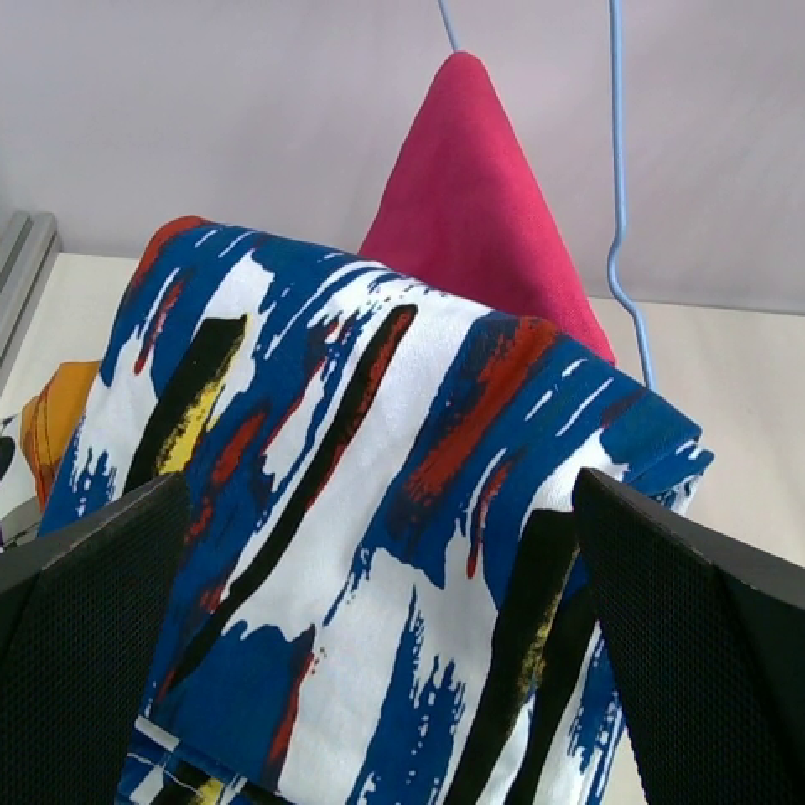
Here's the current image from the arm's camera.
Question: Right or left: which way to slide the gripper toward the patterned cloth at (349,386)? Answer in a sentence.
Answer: Relative to my fingers, the patterned cloth at (349,386) is on my left.

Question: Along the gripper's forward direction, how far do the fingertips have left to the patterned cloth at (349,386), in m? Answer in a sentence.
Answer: The approach depth from the fingertips to the patterned cloth at (349,386) is about 0.084 m.

